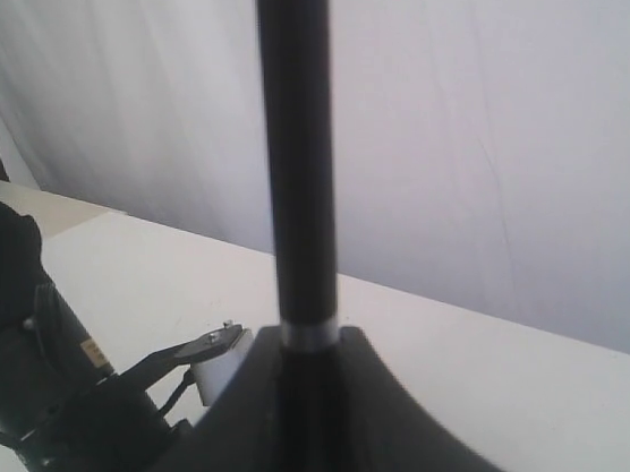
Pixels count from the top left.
Which is farther away in this picture, the surface at (260, 337) or the surface at (403, 383)?
Answer: Probably the surface at (403, 383).
checking depth order, the surface at (167, 281) or the surface at (495, 213) nearer the camera?
Answer: The surface at (495, 213), by the look of it.
Find the distance between the surface at (447, 308) and the camera.
Answer: 20.8 in from the camera.
From the camera, how far is the surface at (384, 110)?
Answer: The camera is 23.9 in from the surface at (384, 110).
the camera and the surface at (419, 343) more than 30 in apart?
Answer: no
Tell me how far it is between the surface at (260, 337) and the surface at (419, 343).
Answer: Looks like 15.6 in.
